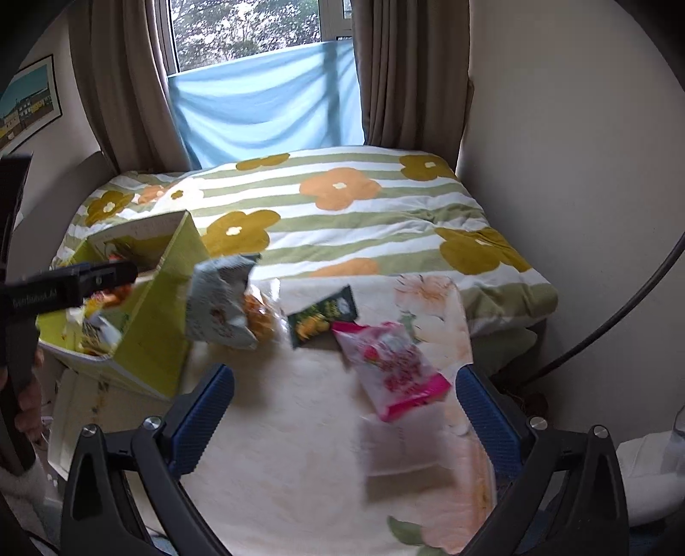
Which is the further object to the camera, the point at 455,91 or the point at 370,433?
the point at 455,91

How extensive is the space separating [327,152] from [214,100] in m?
0.754

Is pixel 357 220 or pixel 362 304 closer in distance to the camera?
pixel 362 304

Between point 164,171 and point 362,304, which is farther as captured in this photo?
point 164,171

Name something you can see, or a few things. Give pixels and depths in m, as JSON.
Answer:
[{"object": "pale blue sheet", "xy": [266, 107], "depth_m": 1.105}, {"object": "dark green packet", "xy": [323, 316], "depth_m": 0.317}, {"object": "green-striped quilt", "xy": [342, 223], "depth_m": 0.762}]

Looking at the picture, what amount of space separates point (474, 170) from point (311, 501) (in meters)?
1.291

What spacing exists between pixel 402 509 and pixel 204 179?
1.283 meters

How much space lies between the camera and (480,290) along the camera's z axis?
1.664ft

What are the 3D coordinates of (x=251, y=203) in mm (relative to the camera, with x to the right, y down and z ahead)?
(-320, -310, 848)

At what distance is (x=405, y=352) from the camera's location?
0.879ft

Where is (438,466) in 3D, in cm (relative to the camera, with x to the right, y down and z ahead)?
(10.0, 18.3, 21.6)

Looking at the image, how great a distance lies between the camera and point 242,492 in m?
0.206

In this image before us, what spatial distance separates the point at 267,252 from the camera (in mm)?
697

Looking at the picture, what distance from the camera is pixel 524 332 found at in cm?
55.2

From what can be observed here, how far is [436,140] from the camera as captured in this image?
1099 mm

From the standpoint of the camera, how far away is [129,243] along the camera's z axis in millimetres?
351

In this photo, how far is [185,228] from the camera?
30.4 cm

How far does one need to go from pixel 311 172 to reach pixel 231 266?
0.803m
